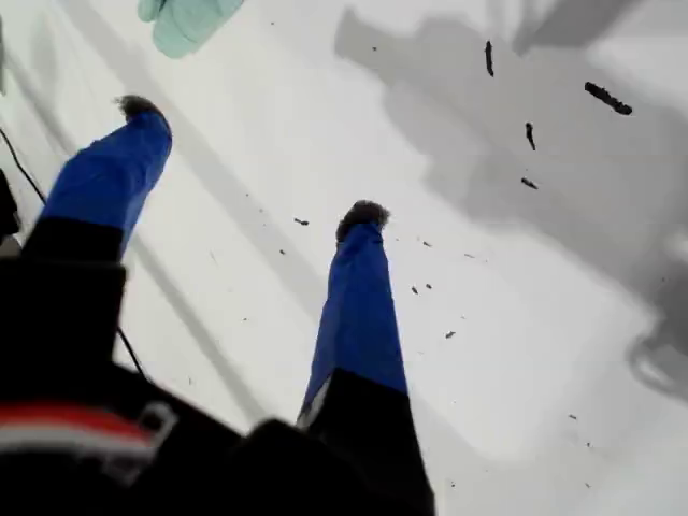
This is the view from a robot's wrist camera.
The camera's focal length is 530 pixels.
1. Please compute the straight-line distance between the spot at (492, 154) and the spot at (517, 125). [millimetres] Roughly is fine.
14 mm
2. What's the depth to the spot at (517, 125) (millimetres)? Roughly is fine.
178 mm
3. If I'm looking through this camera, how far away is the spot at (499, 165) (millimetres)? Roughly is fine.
189 mm
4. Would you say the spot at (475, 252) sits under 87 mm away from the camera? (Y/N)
N
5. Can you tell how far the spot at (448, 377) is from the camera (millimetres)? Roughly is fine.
249 mm
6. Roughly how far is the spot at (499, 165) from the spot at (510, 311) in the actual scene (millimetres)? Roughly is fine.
60 mm
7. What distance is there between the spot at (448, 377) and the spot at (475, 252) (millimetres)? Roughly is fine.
70 mm
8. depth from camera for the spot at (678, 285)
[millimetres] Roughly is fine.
166 mm
